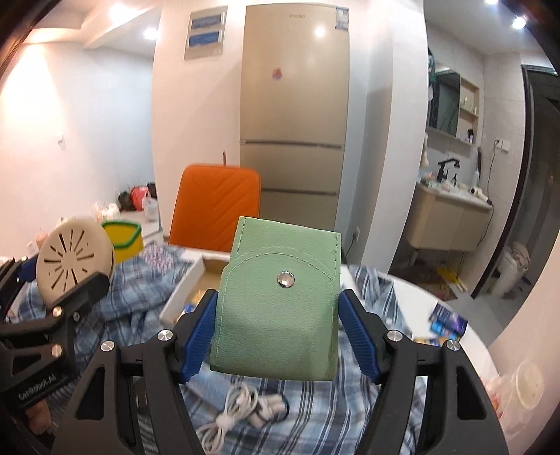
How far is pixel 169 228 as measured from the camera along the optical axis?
187.2 cm

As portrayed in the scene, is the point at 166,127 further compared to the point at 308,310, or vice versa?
the point at 166,127

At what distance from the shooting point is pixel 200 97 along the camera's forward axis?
127.9 centimetres

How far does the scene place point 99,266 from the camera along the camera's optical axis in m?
0.10

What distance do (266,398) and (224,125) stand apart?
5.241ft

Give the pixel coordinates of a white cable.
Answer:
[231, 413]

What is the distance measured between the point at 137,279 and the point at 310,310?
1.343 feet

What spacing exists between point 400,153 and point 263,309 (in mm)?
1214

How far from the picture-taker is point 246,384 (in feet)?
0.73

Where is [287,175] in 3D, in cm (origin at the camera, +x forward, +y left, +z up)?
(104.1, -3.7, 30.3)

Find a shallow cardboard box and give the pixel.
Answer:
(196,280)

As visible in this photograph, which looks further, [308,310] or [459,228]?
[459,228]

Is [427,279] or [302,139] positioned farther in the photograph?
[427,279]

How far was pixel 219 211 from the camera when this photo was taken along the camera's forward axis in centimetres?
70.7

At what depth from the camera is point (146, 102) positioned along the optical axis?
2.37 metres

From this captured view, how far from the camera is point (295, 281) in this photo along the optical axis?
0.12 m

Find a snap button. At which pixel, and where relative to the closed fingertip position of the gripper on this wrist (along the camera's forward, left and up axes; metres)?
(285, 279), offset (-0.014, -0.002, 0.013)

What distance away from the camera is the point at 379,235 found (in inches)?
49.01

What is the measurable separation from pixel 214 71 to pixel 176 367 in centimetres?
173.3

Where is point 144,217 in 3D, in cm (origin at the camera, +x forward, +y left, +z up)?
(234.9, 173.4, 24.3)
